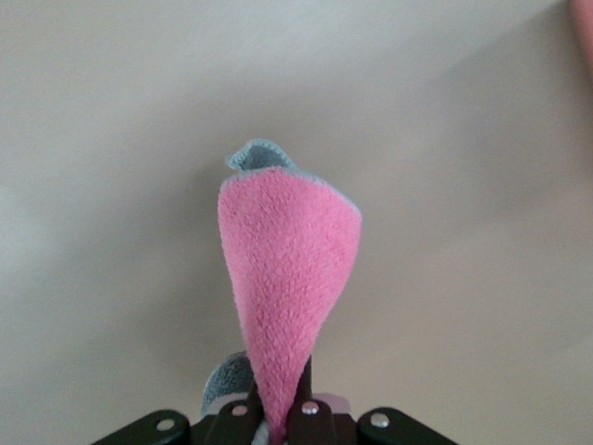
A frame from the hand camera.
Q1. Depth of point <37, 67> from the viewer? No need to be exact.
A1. I'd say 32cm.

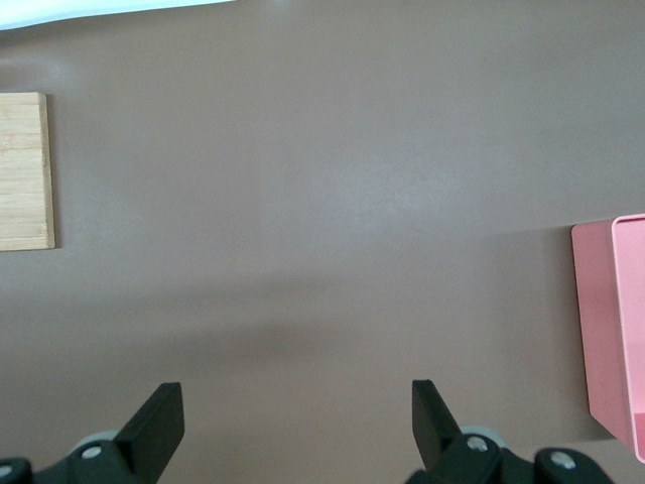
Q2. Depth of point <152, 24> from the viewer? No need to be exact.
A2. I'd say 60cm.

